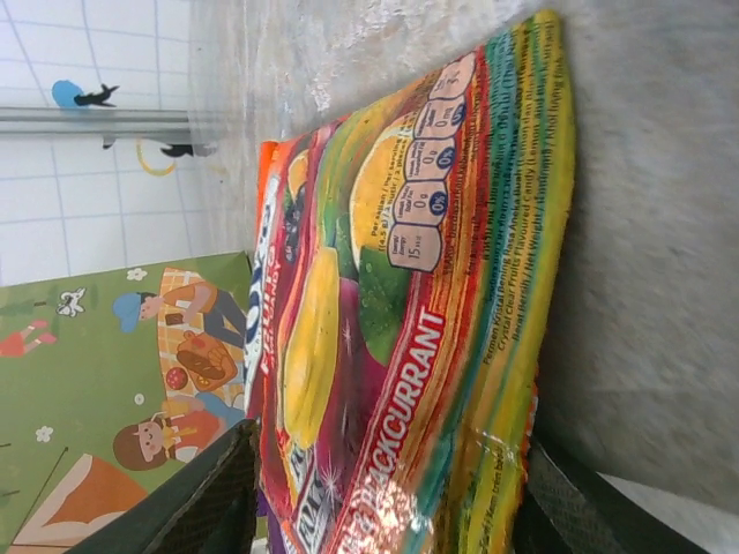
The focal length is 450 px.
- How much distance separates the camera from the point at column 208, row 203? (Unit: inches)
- 23.5 in.
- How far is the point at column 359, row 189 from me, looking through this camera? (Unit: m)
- 0.101 m.
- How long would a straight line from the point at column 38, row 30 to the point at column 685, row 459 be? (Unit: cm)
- 73.0 cm.
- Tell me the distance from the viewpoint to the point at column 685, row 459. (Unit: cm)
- 6.3 cm.
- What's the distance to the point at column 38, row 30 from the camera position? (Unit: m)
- 0.540 m.
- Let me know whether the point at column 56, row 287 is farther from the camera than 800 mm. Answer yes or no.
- No.
